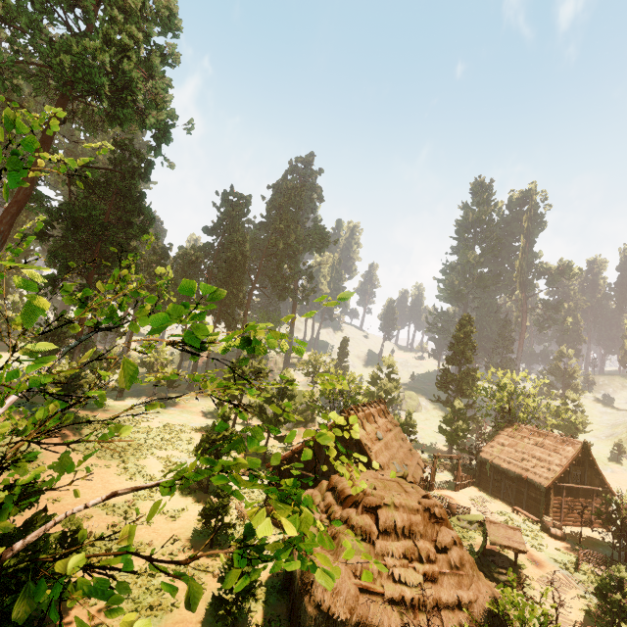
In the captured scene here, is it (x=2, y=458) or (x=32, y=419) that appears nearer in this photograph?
(x=2, y=458)

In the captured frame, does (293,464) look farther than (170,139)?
No

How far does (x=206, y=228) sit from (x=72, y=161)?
54.4 meters

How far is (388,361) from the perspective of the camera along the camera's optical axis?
53.4 meters

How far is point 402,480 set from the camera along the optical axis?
14.2 meters

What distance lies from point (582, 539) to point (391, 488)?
89.7ft

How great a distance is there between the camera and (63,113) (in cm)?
650

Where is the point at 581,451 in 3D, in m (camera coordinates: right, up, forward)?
(25.93, -13.32, 30.34)

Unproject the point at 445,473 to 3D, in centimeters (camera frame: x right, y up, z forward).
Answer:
(1620, -1969, 3853)

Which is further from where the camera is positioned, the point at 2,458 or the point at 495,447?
the point at 495,447

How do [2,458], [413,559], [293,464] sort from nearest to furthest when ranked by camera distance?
[2,458]
[293,464]
[413,559]

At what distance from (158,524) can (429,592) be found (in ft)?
50.8

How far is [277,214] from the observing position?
60562 millimetres

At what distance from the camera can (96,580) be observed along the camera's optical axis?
4098 millimetres

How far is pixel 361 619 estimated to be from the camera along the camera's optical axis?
30.6 ft

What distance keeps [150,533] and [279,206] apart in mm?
55034

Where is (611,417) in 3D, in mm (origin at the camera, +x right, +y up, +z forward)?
(65539, -22922, 68875)

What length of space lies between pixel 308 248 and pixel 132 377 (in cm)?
6448

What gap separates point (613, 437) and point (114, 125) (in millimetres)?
92356

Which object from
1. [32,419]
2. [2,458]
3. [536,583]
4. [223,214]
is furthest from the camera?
[223,214]

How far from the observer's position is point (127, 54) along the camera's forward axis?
27.5 meters

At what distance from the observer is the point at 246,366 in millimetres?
34125

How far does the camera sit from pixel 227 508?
16859 mm
